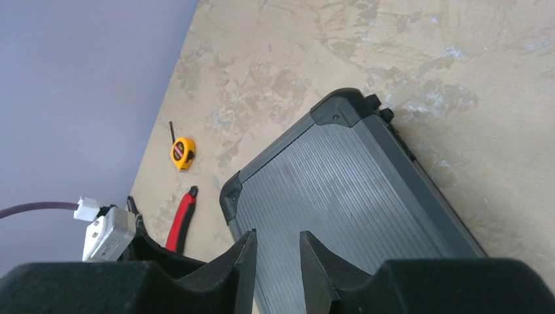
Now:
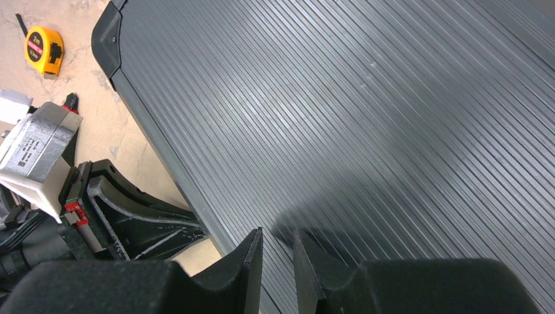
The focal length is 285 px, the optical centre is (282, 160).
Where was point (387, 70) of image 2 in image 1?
hidden
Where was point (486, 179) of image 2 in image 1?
out of view
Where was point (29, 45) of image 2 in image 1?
[174, 149]
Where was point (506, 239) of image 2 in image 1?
out of view
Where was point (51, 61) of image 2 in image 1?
[186, 162]
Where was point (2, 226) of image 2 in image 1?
hidden
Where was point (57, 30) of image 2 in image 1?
[193, 139]
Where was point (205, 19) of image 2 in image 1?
[294, 214]
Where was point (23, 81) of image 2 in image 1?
[164, 165]
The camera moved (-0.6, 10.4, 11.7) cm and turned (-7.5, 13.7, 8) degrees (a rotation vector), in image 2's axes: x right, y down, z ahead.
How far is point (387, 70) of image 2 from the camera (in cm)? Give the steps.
Same point in image 1: hidden, so can't triangulate
Depth by eye: about 13.0 cm
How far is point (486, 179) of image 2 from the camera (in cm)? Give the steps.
Same point in image 1: out of view, so can't triangulate
Depth by eye: about 11.7 cm
